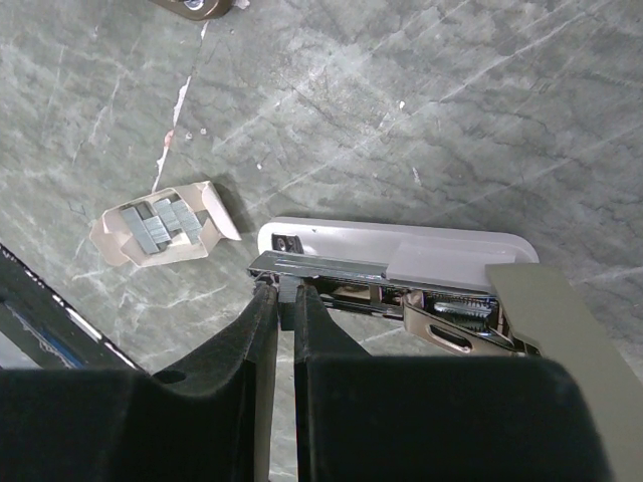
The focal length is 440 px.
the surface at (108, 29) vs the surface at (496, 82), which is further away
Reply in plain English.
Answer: Between the surface at (108, 29) and the surface at (496, 82), the greater distance from the camera belongs to the surface at (108, 29).
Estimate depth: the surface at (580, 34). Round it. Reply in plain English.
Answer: The picture puts the surface at (580, 34) at a depth of 11 centimeters.
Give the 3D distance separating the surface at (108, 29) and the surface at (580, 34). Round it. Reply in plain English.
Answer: A string stretched from the surface at (108, 29) to the surface at (580, 34) would measure 17 centimeters.
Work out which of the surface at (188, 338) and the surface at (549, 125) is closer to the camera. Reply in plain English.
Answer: Out of the surface at (188, 338) and the surface at (549, 125), closest to the camera is the surface at (549, 125).
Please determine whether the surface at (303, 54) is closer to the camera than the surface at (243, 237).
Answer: Yes
